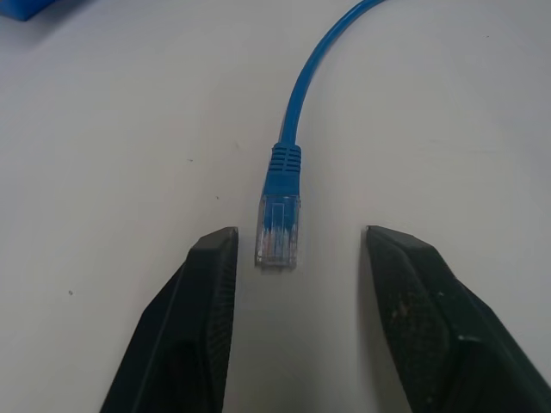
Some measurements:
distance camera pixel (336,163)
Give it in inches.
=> The depth is 5.1 inches.
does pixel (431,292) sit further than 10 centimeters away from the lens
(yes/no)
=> No.
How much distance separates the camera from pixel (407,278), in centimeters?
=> It's 7.4 centimeters away.
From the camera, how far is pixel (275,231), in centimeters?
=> The depth is 10.5 centimeters.
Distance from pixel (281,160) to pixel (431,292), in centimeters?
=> Close to 6.7 centimeters.
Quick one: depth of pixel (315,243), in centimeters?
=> Estimated at 11.4 centimeters.
